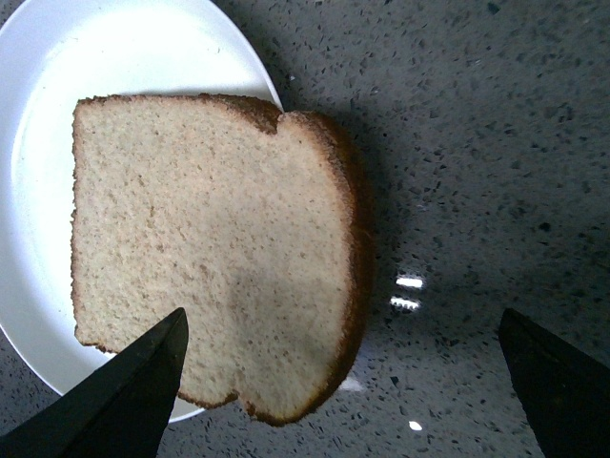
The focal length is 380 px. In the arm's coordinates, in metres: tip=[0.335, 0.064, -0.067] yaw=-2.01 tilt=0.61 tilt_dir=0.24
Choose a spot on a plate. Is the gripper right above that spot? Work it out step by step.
Plate: at (67, 52)
Going straight down, the gripper lands at: (335, 318)
Gap right in the picture: about -0.135 m
Gap up in the picture: about 0.097 m
Picture right, in the arm's axes = (cos(yaw), sin(yaw)) = (cos(-2.01), sin(-2.01)) = (-0.425, -0.905)
Picture up, in the arm's axes = (-sin(yaw), cos(yaw)) = (0.905, -0.425)
Move = gap right * picture right + gap up * picture up = -0.135 * (-0.425, -0.905) + 0.097 * (0.905, -0.425) = (0.145, 0.081) m
New position = tip + move = (0.335, 0.064) + (0.145, 0.081) = (0.480, 0.145) m
Distance to move = sqrt(0.145^2 + 0.081^2) = 0.166 m
Lined up (within 0.02 m)? 0.166 >= 0.02, so no
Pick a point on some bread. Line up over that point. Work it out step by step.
Bread: at (223, 205)
Going straight down, the gripper lands at: (335, 318)
Gap right in the picture: about -0.041 m
Gap up in the picture: about 0.029 m
Picture right, in the arm's axes = (cos(yaw), sin(yaw)) = (cos(-2.01), sin(-2.01)) = (-0.425, -0.905)
Picture up, in the arm's axes = (-sin(yaw), cos(yaw)) = (0.905, -0.425)
Move = gap right * picture right + gap up * picture up = -0.041 * (-0.425, -0.905) + 0.029 * (0.905, -0.425) = (0.044, 0.025) m
New position = tip + move = (0.335, 0.064) + (0.044, 0.025) = (0.379, 0.089) m
Distance to move = sqrt(0.044^2 + 0.025^2) = 0.051 m
Lined up before moving (within 0.02 m)? 0.051 >= 0.02, so no
